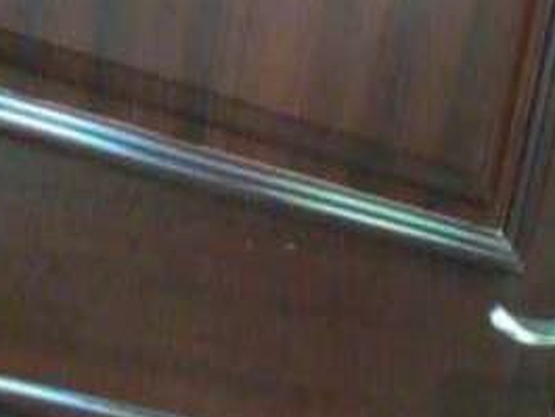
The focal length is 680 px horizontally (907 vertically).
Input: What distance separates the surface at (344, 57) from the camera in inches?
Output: About 18.0 in.
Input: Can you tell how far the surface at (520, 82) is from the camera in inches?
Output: About 18.1 in.
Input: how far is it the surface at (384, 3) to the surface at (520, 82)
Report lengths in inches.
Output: About 4.0 in.
